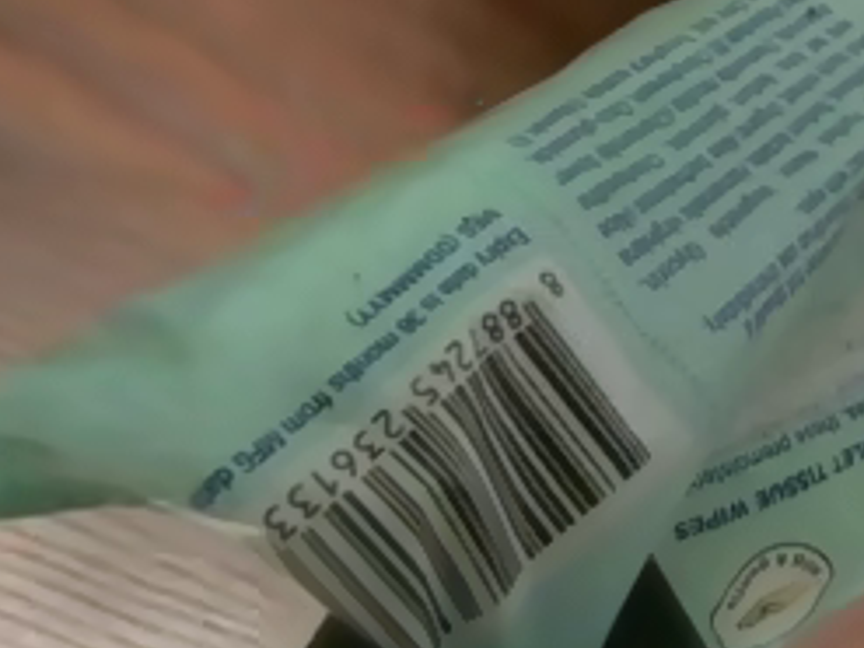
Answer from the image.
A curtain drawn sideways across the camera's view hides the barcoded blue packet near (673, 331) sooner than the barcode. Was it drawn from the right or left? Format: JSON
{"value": "right"}
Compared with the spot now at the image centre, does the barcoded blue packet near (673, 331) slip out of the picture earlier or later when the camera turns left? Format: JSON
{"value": "earlier"}
